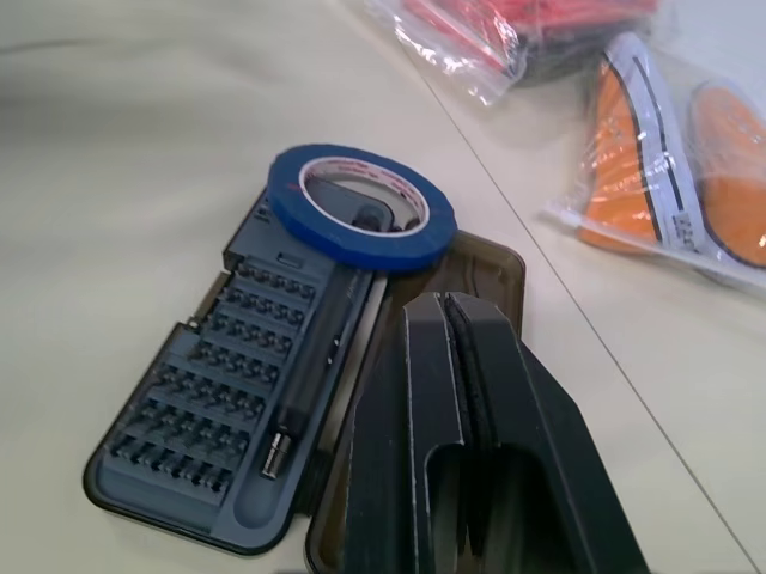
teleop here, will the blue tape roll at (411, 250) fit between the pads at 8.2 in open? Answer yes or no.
yes
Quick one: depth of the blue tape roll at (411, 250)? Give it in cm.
25.9 cm
